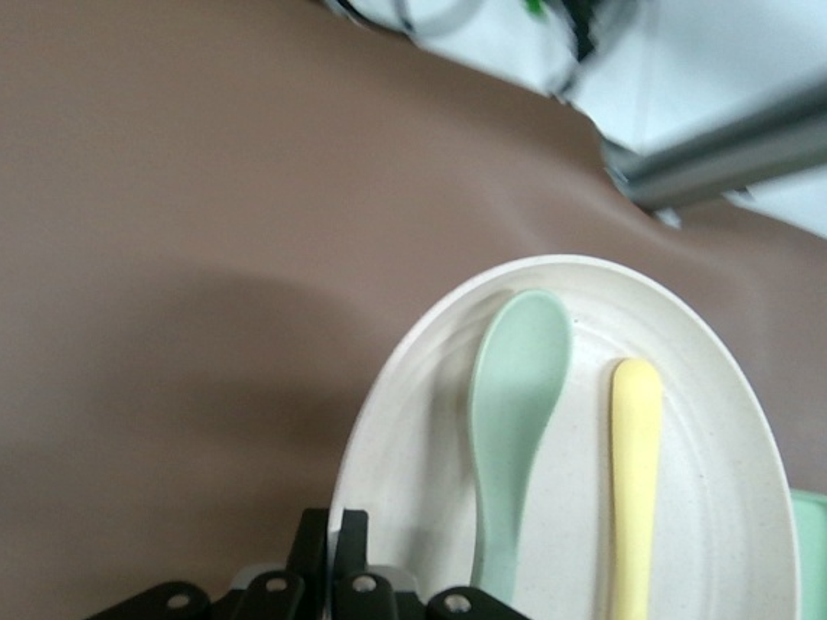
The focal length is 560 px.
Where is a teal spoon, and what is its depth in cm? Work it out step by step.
Position in the image: (524, 357)
Endpoints: (472, 564), (540, 290)
Size in the image = sqrt((540 - 472)^2 + (564 - 290)^2) = 282 px
True size: about 8.9 cm
Depth = focal length * true size / size in the image = 560 * 8.9 / 282 = 17.7 cm
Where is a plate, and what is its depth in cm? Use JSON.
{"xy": [726, 557], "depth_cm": 21.1}
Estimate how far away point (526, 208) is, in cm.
38.5
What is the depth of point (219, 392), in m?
0.295
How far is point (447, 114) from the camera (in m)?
0.361
